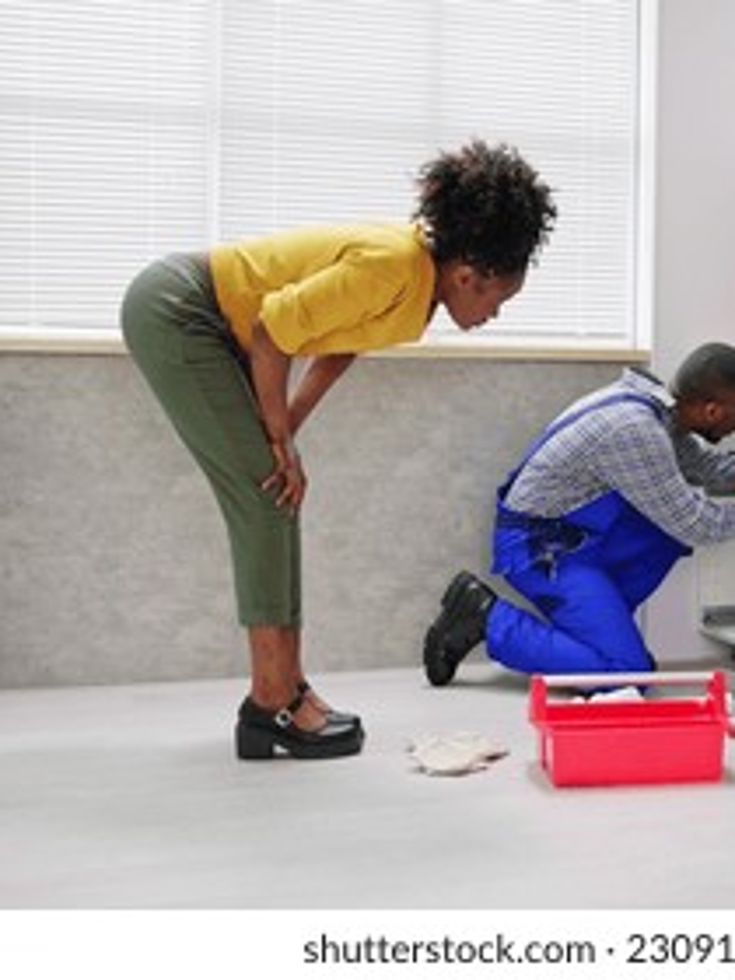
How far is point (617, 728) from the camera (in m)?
2.596
